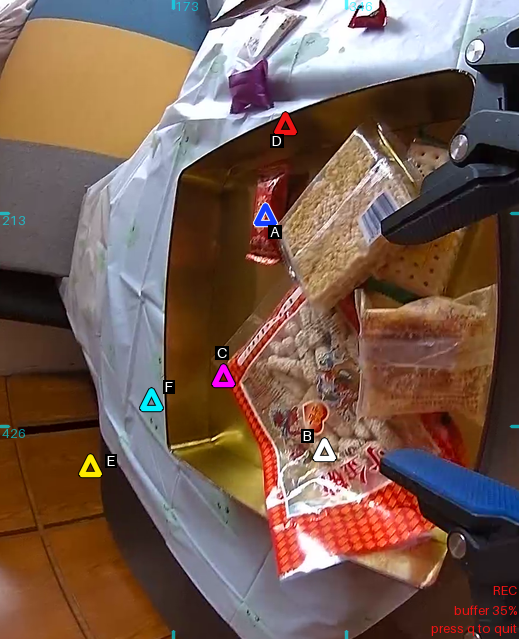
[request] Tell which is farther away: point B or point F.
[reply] Point F.
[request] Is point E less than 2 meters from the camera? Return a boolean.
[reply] True
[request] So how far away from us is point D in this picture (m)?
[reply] ~0.227 meters.
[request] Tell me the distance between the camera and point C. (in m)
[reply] ~0.324 meters.
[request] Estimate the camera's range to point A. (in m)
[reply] ~0.270 meters.
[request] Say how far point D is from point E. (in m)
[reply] ~1.077 meters.
